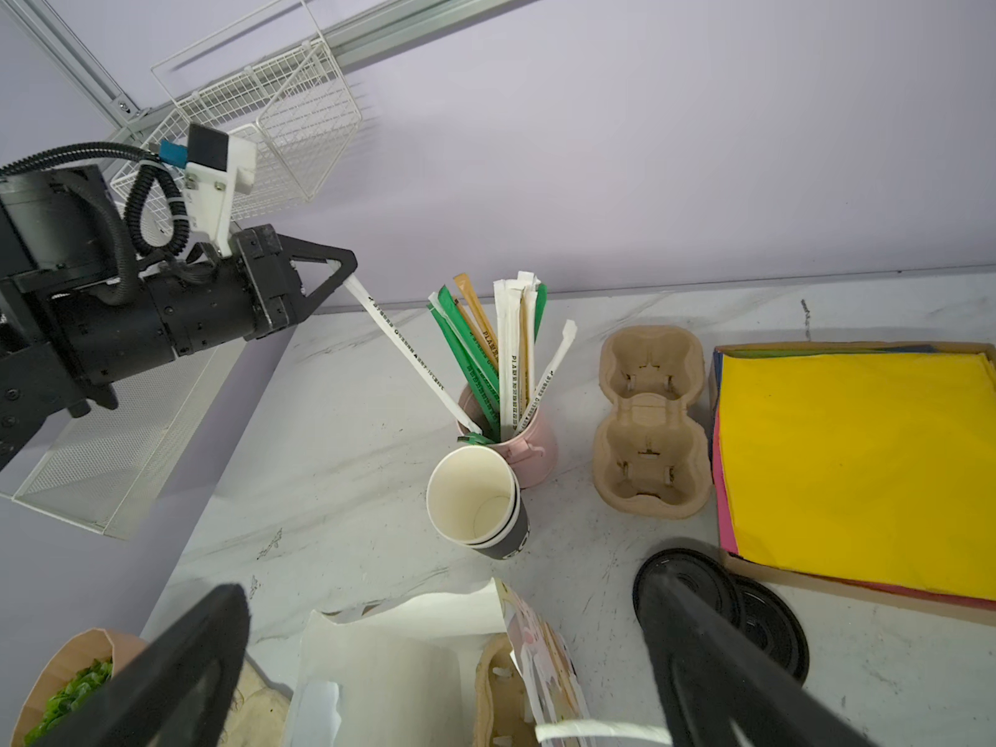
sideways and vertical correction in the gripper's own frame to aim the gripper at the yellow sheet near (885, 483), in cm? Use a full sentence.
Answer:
The alignment correction needed for the yellow sheet near (885, 483) in gripper coordinates is 36.4 cm to the right and 14.7 cm down.
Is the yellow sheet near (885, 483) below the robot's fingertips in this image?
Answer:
No.
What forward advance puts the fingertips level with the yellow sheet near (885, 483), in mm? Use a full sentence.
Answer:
Measured along the approach axis, the fingertips are short of the yellow sheet near (885, 483) by 207 mm.
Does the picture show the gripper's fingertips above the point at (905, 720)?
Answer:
Yes.
